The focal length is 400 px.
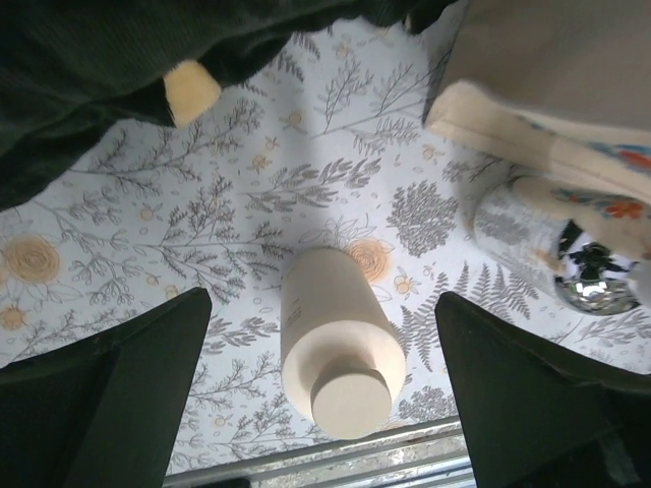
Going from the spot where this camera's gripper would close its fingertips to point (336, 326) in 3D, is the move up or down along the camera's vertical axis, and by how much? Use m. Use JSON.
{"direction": "down", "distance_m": 0.021}

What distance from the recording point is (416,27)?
268mm

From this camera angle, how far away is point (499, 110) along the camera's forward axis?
30.1 cm

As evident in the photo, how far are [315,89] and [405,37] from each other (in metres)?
0.075

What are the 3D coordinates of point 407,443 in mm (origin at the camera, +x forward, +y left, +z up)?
(398, -80, -197)

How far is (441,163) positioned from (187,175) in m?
0.198

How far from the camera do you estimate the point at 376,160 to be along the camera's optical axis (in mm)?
309

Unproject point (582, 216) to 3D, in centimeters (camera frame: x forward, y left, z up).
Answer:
(22.5, -14.6, 1.9)

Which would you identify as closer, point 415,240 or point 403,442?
point 415,240

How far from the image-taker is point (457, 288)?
0.351 m

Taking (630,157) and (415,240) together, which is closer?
(630,157)

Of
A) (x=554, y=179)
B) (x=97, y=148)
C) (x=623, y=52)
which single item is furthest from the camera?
(x=554, y=179)

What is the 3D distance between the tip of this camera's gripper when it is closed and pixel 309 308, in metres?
0.078

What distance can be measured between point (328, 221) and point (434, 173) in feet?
0.308

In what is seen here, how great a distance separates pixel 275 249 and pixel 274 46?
0.496 ft

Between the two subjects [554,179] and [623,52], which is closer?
[623,52]

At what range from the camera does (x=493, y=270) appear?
0.350m

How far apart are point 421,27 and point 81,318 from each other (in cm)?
34.2

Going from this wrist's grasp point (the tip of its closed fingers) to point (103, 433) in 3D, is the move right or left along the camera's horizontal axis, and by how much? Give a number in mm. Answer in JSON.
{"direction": "left", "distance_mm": 44}

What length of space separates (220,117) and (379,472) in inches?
14.64

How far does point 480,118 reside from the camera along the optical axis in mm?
300

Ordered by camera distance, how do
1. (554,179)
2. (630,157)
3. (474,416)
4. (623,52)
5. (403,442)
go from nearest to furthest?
(474,416)
(623,52)
(630,157)
(554,179)
(403,442)

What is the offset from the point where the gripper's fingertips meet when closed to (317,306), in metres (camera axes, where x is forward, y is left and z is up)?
(0.075, 0.002, -0.014)

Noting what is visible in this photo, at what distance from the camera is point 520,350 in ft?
0.293

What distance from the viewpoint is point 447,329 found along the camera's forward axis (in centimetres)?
14.0

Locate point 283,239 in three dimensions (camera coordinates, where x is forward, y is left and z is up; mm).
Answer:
(320, 37, 8)

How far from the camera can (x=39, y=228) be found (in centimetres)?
29.6
